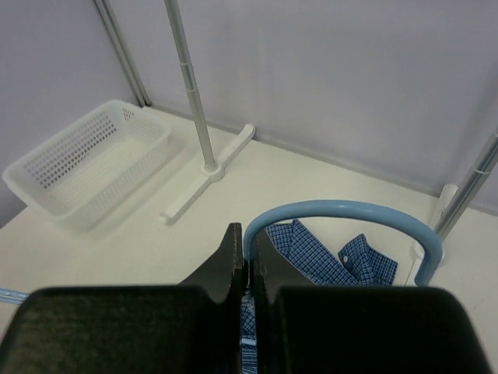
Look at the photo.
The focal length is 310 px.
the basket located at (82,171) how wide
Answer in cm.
approximately 35cm
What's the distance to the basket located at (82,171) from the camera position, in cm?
approximately 84cm
